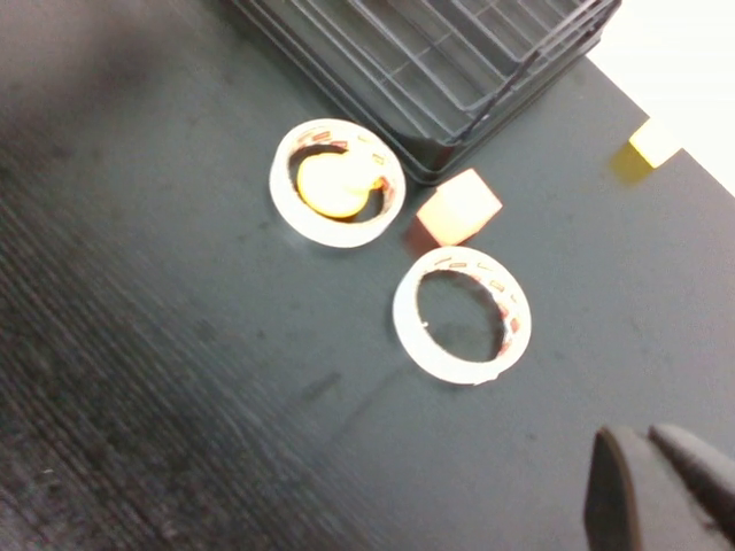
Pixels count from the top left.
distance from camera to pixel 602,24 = 65.9 centimetres
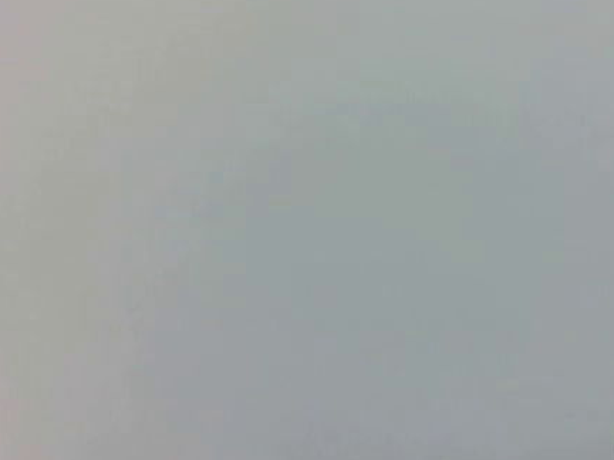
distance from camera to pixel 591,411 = 41.7 centimetres
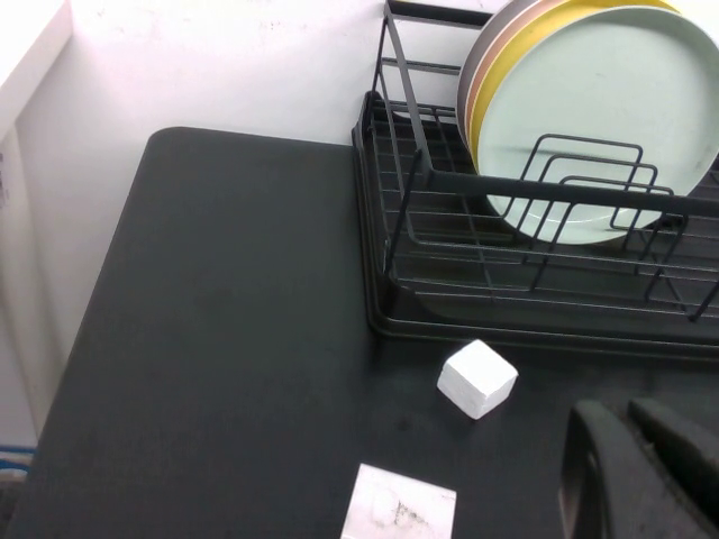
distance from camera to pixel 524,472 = 41.8 centimetres
